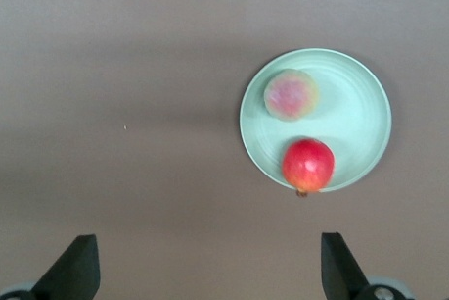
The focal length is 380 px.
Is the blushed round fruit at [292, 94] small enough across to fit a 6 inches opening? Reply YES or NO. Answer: YES
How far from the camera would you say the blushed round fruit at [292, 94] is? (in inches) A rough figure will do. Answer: approximately 21 inches
